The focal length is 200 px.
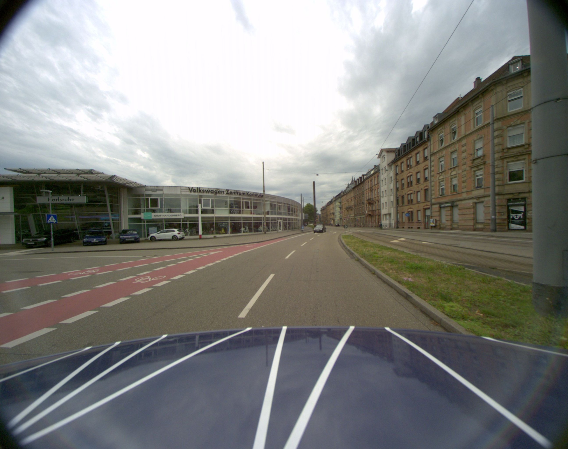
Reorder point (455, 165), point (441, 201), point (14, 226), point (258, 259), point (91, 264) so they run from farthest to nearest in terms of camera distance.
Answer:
1. point (441, 201)
2. point (455, 165)
3. point (14, 226)
4. point (91, 264)
5. point (258, 259)

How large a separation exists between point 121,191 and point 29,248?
10050 millimetres

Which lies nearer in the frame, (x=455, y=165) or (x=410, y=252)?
(x=410, y=252)

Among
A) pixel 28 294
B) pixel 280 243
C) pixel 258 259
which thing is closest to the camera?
pixel 28 294

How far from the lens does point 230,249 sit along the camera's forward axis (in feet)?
51.7

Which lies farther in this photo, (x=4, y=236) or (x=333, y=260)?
(x=4, y=236)

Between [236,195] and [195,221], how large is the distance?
26.4 ft

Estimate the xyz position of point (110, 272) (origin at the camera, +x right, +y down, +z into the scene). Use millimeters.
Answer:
(-7420, 1949, 8483)

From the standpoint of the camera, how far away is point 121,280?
23.0 feet

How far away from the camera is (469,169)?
23963 mm

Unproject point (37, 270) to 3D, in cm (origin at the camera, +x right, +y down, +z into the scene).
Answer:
(-1191, 210, 958)

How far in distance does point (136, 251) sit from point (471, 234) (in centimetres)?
3252

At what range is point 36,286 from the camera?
263 inches

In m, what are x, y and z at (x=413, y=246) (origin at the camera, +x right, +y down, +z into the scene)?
(8.46, 1.28, 13.16)

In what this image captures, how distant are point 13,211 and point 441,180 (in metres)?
52.6

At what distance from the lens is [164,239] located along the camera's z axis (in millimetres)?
24414

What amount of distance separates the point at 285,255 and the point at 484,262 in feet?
27.3

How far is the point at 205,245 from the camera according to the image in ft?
63.7

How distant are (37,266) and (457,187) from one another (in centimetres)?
4073

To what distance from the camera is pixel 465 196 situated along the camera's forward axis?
24.7 metres

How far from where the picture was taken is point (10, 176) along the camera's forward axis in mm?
19717

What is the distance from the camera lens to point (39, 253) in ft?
55.4

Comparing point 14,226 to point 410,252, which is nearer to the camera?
point 410,252
